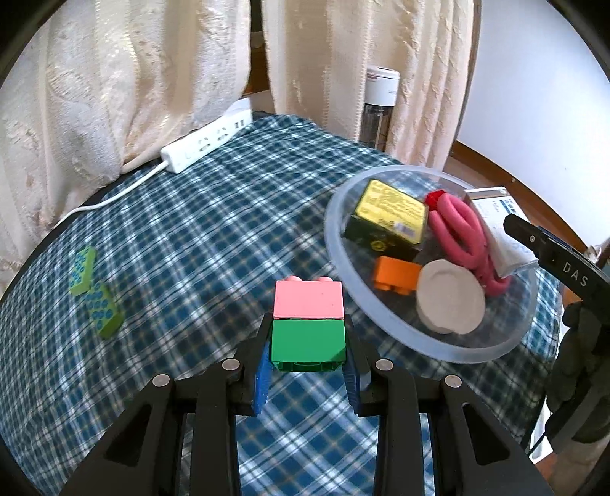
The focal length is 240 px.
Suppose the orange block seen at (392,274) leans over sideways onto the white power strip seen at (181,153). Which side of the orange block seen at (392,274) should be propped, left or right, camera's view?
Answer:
Left
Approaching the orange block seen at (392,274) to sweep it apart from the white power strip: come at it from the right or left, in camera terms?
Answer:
Left
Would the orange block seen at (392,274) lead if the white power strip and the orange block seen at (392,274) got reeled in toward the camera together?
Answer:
Yes
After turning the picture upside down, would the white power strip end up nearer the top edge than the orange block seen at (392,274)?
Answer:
No
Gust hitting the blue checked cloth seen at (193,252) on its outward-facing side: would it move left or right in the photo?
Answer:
Right
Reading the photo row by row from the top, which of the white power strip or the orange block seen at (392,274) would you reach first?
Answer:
The white power strip
